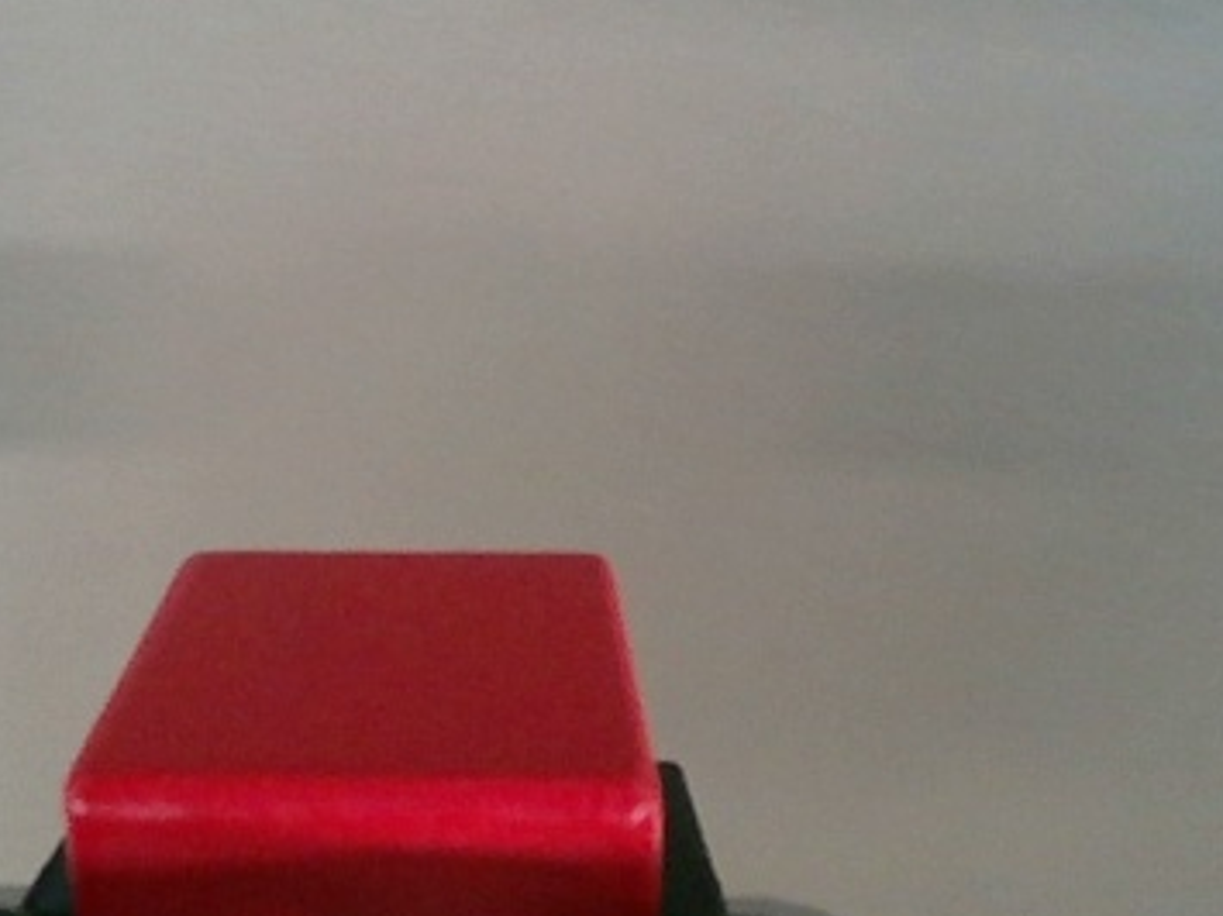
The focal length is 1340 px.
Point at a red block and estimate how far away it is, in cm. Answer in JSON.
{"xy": [366, 783], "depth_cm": 11.2}
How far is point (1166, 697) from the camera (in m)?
0.385
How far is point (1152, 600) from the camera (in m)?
0.372
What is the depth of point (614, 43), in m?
0.313
